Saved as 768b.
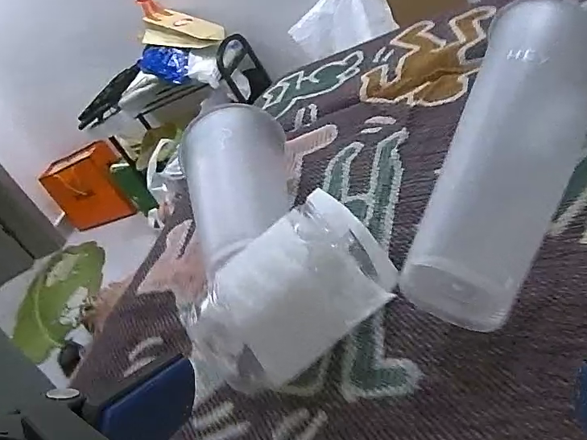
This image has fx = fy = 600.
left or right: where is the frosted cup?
right

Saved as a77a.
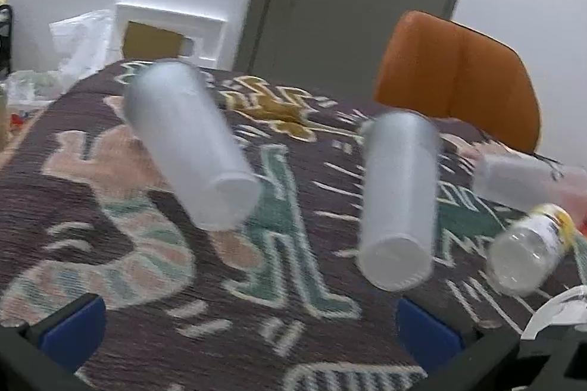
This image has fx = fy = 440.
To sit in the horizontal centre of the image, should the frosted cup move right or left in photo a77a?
right

